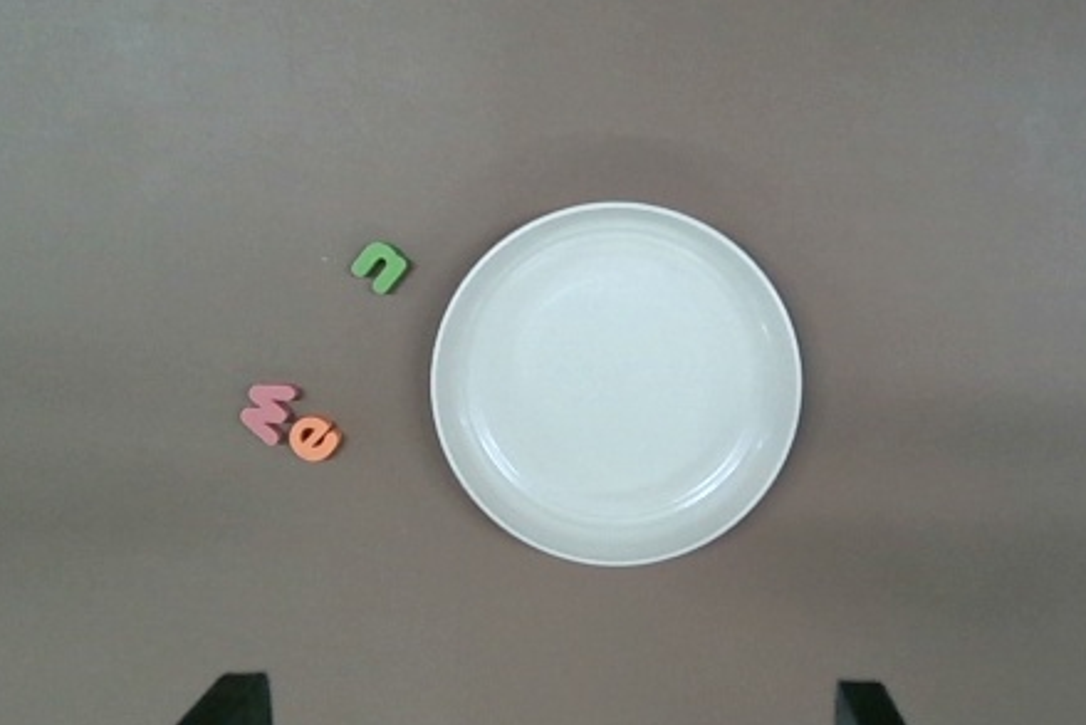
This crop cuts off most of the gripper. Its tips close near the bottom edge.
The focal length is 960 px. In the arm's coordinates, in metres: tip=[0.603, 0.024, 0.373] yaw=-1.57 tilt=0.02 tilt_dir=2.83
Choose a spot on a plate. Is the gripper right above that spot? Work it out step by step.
Plate: at (614, 362)
Going straight down, the gripper lands at: (601, 373)
Gap right in the image ≈ 0.007 m
Gap up in the image ≈ 0.006 m
Image right, in the arm's axes = (cos(yaw), sin(yaw)) = (cos(-1.57), sin(-1.57)) = (0.001, -1.000)
Image up, in the arm's axes = (-sin(yaw), cos(yaw)) = (1.000, 0.001)
Move = gap right × image right + gap up × image up = 0.007 × (0.001, -1.000) + 0.006 × (1.000, 0.001) = (0.006, -0.007) m
Target = tip + move = (0.603, 0.024) + (0.006, -0.007) = (0.609, 0.017) m
Length of the move = √(0.006² + (-0.007)²) = 0.009 m
Lined up (within 0.02 m)? 0.009 < 0.02, so yes
